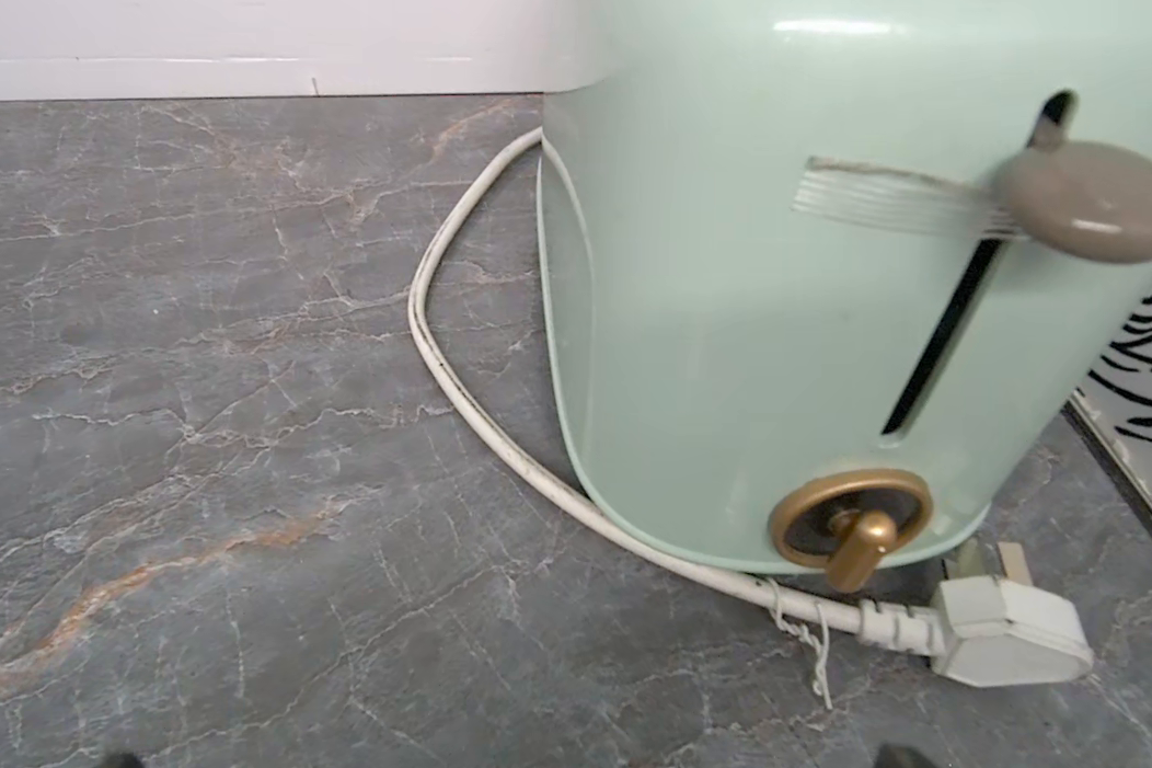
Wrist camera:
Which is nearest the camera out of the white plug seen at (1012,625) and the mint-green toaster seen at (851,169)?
The mint-green toaster is closer.
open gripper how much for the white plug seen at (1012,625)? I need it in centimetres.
About 3.4 centimetres.
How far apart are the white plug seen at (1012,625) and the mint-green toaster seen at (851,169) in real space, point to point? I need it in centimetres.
My estimate is 13.2 centimetres.
